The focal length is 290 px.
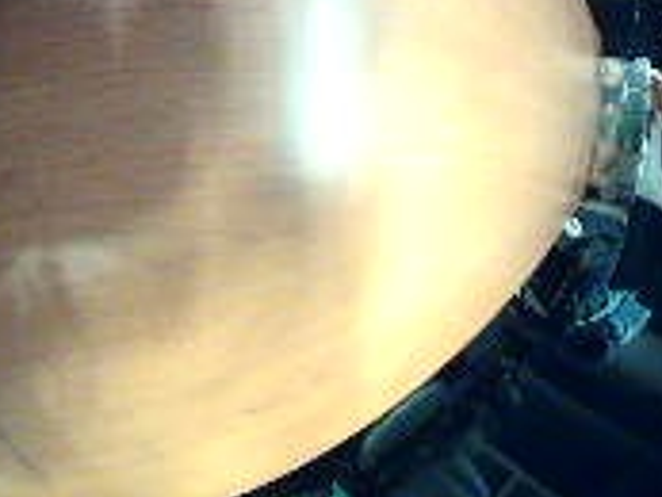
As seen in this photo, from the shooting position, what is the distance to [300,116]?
0.100 metres

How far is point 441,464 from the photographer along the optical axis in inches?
64.64

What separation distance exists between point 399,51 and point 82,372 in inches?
7.79

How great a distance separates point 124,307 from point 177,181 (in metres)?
0.051

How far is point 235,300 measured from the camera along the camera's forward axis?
0.114 meters

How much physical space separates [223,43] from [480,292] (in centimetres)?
32.6

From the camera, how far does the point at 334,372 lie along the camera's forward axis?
184 millimetres

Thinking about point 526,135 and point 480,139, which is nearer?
point 480,139

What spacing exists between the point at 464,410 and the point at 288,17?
2.215 m

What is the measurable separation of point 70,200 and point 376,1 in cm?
14.2

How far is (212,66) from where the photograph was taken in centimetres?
7.3

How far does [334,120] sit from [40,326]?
138 mm

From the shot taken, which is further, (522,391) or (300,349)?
(522,391)

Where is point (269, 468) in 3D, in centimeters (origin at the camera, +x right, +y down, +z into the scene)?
(-4.3, 17.9, 19.5)

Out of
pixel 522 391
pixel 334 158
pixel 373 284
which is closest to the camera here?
pixel 334 158

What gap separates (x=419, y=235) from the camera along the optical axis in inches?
7.03

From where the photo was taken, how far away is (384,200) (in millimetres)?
146

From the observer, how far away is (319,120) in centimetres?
10.5

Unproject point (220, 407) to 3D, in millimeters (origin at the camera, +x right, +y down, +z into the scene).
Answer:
(-56, 86, 135)

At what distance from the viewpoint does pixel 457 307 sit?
273 millimetres

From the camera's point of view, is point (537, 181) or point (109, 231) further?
point (537, 181)

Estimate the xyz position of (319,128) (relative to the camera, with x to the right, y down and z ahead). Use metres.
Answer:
(-0.004, -0.047, 0.107)

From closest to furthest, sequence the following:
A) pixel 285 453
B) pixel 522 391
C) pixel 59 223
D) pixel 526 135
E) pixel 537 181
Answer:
pixel 59 223, pixel 285 453, pixel 526 135, pixel 537 181, pixel 522 391
